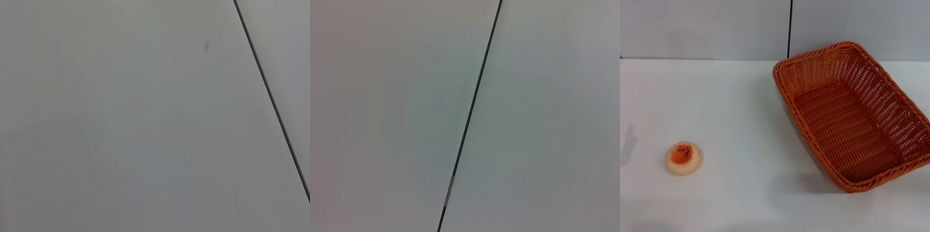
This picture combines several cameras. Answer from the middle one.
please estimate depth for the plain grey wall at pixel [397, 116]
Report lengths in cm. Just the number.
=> 39.6
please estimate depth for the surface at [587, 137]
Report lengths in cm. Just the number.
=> 43.5
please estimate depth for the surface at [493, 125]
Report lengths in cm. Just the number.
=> 42.9
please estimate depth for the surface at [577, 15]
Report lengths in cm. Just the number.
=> 44.3
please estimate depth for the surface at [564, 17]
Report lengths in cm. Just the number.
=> 44.2
